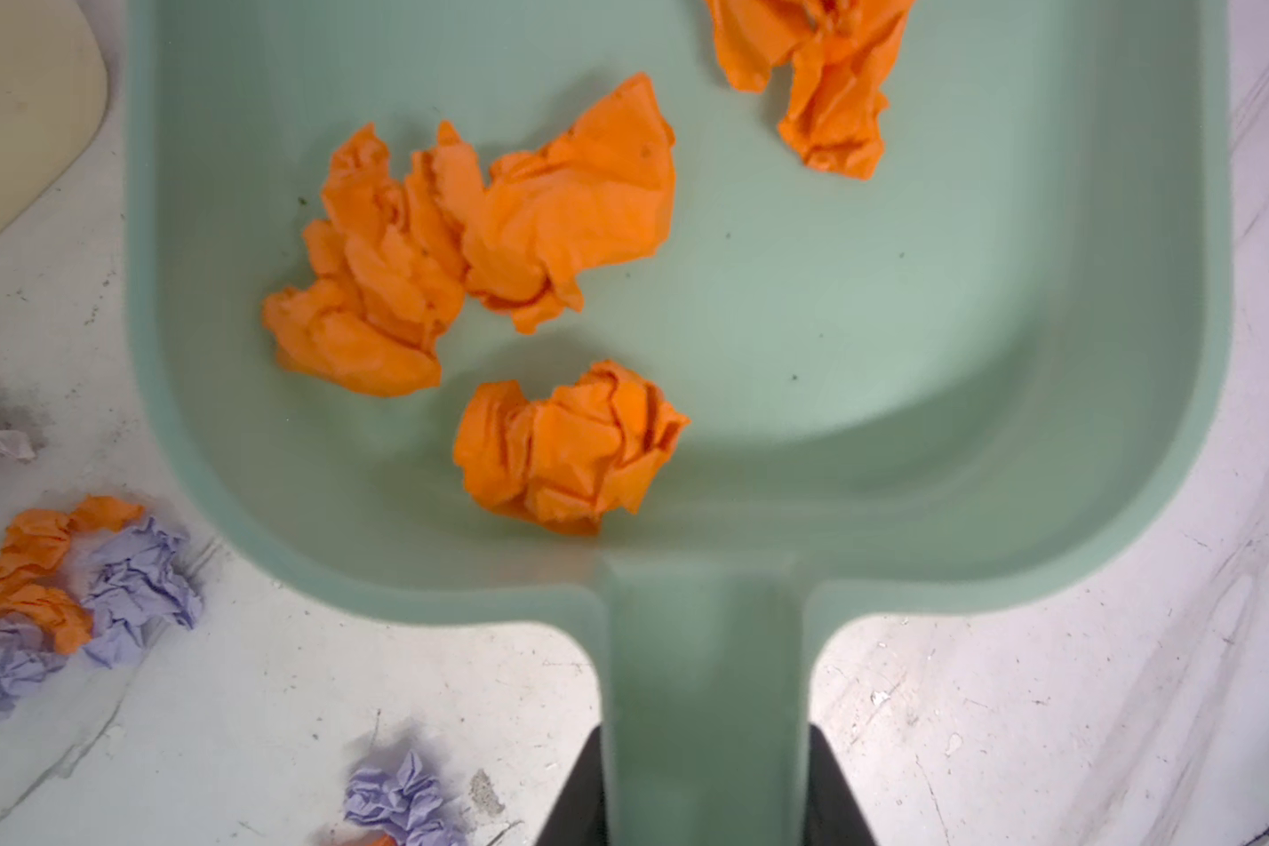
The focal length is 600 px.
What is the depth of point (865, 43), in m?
0.100
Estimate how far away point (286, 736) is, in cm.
23.9
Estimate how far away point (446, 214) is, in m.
0.094
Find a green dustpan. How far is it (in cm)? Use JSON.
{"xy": [934, 346], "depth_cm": 10.4}
